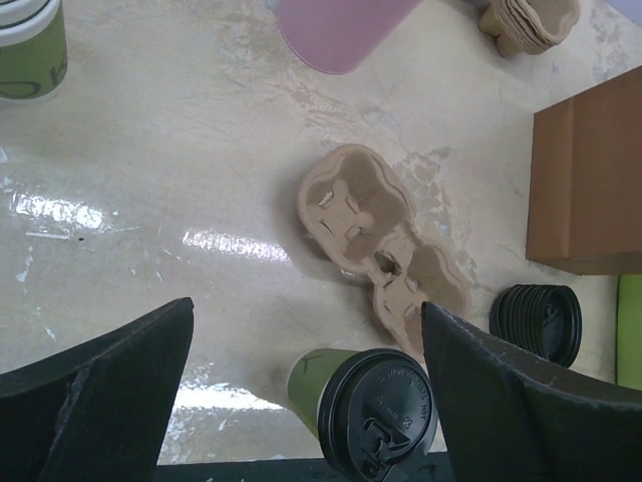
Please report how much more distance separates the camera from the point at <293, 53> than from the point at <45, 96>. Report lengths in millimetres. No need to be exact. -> 97
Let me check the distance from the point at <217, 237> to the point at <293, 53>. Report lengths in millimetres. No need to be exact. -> 200
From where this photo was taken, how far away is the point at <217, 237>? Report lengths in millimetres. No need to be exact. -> 335
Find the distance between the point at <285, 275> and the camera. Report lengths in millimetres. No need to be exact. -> 358
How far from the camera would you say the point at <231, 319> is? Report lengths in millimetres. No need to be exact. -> 333
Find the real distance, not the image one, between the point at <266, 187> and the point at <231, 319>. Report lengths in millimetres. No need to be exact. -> 122
